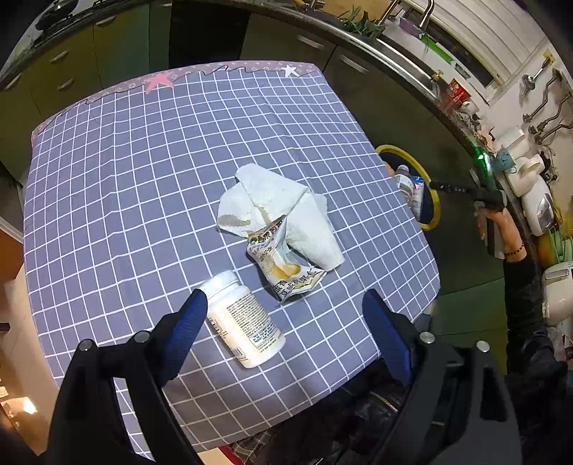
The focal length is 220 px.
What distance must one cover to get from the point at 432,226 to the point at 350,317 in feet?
1.12

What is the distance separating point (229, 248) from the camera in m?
0.23

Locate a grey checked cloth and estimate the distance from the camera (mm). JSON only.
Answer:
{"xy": [125, 179], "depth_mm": 218}

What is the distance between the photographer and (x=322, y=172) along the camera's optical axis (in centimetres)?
30.8

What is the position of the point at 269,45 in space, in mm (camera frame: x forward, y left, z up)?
(649, 59, 772)

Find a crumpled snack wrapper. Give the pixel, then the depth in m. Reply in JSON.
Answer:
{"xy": [283, 265], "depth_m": 0.201}

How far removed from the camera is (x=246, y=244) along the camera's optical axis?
0.780 ft

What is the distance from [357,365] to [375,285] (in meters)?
0.11

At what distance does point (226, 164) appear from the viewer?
0.27m

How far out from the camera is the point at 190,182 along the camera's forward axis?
0.24 metres

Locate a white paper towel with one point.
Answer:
[283, 211]

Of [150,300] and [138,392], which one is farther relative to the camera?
[150,300]

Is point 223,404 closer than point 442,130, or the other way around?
point 223,404

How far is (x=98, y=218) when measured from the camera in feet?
0.63

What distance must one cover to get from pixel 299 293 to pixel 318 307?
0.130ft

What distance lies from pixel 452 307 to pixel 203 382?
4.502 ft

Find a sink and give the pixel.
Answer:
(409, 61)

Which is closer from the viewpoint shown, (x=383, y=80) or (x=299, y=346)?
(x=299, y=346)

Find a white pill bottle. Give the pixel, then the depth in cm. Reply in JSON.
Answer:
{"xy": [244, 326], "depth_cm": 16.4}

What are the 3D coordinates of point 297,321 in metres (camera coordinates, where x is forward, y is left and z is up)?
(0.223, -0.015, -0.094)

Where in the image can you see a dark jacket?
[376, 411]

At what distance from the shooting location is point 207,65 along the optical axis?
307 mm

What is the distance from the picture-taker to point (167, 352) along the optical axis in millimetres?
68
